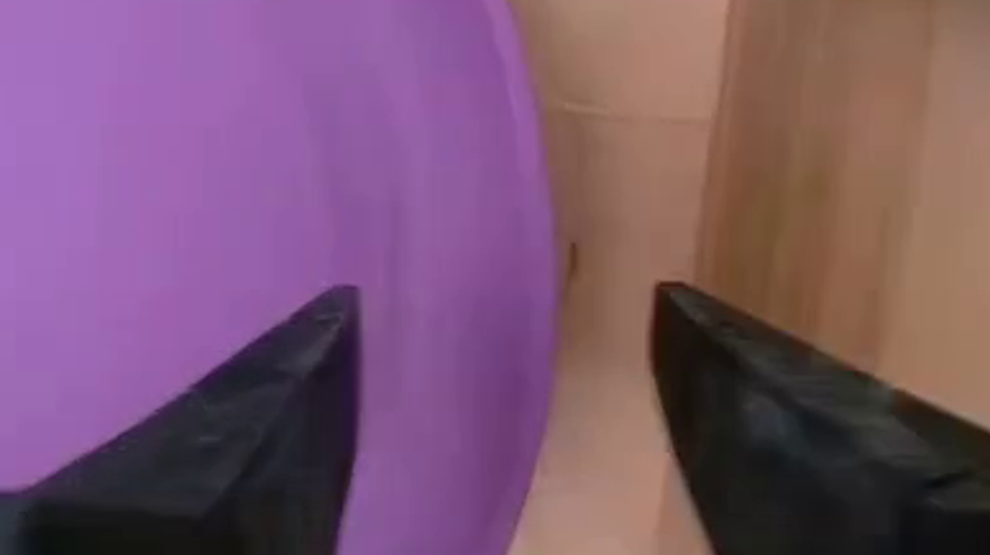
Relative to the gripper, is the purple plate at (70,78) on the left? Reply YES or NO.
YES
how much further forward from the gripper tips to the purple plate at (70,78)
Something like 3.0 centimetres.
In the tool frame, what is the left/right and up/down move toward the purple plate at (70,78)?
The gripper should go 6.7 centimetres left and 2.7 centimetres up.
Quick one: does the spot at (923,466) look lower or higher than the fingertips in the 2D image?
In the 2D image, the spot at (923,466) appears lower than the fingertips.
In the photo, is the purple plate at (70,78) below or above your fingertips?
In the photo, the purple plate at (70,78) is above the fingertips.
